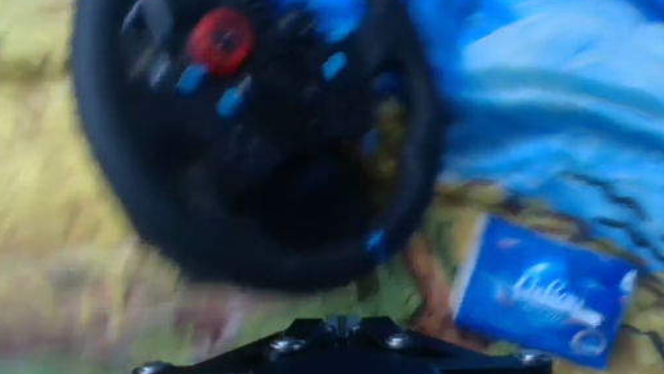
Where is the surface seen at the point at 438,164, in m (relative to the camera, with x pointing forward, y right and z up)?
(0.461, 0.084, 0.017)

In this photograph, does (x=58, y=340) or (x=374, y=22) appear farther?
(x=58, y=340)

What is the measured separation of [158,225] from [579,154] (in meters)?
0.395

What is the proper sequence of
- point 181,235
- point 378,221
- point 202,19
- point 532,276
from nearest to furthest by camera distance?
point 181,235, point 202,19, point 378,221, point 532,276

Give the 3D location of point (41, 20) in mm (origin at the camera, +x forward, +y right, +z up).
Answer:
(581, -281, 162)

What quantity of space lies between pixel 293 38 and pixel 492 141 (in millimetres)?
232

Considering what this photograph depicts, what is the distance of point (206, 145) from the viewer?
364mm

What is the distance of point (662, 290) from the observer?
0.556 m

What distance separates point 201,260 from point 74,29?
14.4 cm

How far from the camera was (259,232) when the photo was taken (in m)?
0.364

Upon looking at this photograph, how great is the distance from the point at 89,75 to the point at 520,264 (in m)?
0.384

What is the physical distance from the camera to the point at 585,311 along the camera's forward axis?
0.522 meters

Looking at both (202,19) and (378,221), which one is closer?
(202,19)

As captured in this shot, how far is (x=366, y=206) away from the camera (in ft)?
1.683

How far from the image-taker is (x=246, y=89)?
389 mm

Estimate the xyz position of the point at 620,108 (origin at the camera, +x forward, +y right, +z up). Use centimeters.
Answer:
(53.4, 26.4, 7.2)

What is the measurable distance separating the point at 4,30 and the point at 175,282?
0.979 feet

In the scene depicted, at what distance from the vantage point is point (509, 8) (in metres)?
0.535

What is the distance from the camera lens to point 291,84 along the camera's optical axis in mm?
411

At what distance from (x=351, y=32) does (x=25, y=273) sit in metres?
0.423

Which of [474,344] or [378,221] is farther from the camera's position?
[474,344]

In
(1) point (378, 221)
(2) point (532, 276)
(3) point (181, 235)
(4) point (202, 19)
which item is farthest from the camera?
(2) point (532, 276)

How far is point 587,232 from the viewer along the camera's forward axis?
0.555 m
